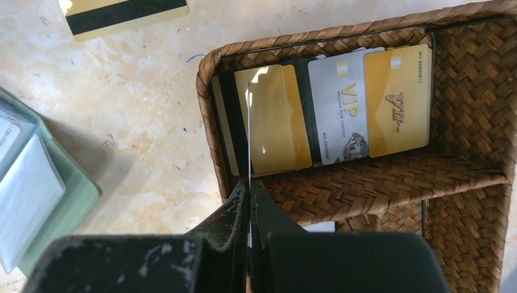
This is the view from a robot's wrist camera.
Across the image, toward the pale grey-white credit card near column 336, row 72, which way does the woven basket near column 431, row 191 need to go? Left or right?
left
Which is it in the photo: is the thin credit card near column 397, row 67 up or down from the woven basket near column 431, row 191?
up
Compared with the woven basket near column 431, row 191, is the pale grey-white credit card near column 336, row 72 down or up in the picture?
up
Should the thin credit card near column 397, row 67 be slid right or left to be centred horizontally, assuming the camera doesn't move?
left
